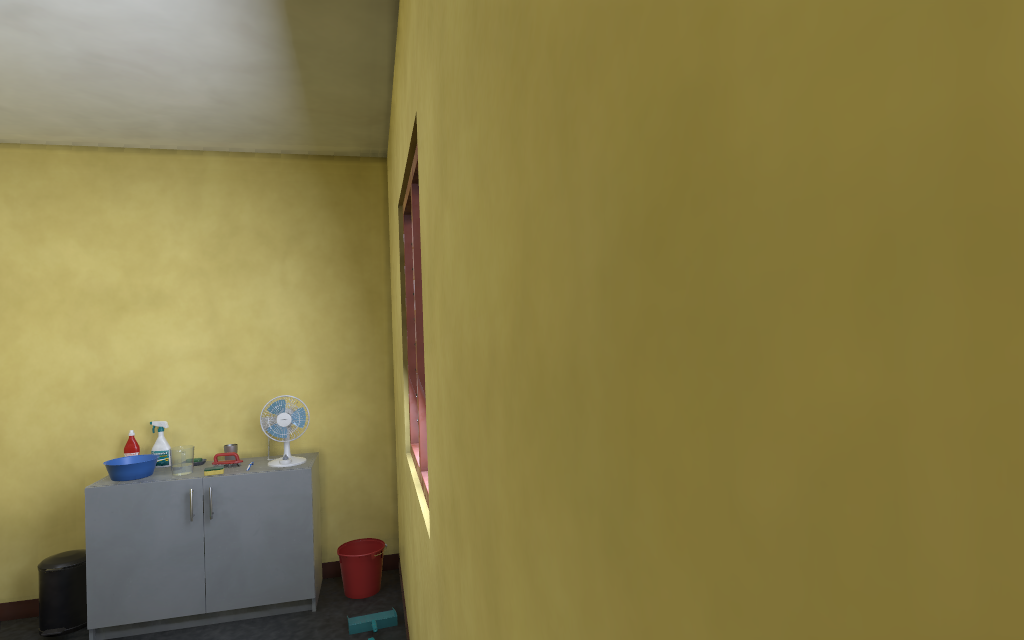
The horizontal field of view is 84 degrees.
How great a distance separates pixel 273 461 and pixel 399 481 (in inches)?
28.60

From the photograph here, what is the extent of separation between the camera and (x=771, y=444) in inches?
7.33

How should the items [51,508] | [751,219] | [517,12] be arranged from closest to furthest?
[751,219]
[517,12]
[51,508]

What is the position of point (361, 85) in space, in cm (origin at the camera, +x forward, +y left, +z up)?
(266.2, 70.6, 110.1)

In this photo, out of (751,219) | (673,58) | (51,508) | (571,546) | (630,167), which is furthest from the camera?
(51,508)

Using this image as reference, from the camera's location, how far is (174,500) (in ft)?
9.815

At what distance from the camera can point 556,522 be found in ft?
1.356

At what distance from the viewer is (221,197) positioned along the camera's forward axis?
3.507 m

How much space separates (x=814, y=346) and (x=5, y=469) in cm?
431.3

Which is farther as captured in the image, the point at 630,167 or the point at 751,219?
the point at 630,167

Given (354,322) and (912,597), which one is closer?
(912,597)

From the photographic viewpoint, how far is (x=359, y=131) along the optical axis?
10.691ft

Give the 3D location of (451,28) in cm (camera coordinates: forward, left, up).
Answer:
(83.7, 8.9, 43.0)

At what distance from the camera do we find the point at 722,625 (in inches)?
8.50

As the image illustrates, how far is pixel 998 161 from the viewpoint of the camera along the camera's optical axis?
11.7 centimetres

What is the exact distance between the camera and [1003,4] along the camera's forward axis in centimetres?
11.5

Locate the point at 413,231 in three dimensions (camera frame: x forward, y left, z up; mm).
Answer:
(1971, 342, 308)

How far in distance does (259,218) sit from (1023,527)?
389.2 cm

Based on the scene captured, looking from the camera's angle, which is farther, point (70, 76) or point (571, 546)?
point (70, 76)

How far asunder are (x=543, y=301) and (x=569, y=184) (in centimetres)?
9.8

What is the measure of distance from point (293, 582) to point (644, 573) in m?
3.380

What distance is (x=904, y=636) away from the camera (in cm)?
14.1

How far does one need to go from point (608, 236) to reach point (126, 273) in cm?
386.5
